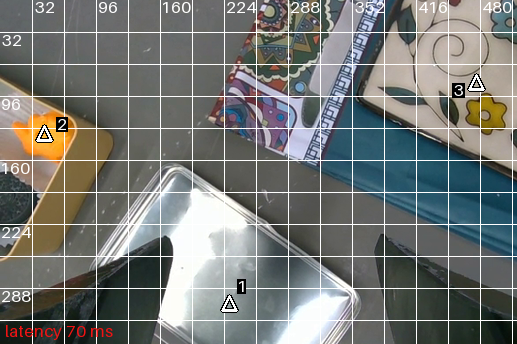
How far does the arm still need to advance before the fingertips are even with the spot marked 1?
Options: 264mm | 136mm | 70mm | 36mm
36mm
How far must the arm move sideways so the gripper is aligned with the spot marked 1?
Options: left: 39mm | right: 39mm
left: 39mm
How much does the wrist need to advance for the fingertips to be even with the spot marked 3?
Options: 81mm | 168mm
168mm
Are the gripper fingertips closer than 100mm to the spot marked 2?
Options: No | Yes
No
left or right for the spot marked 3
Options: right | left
right
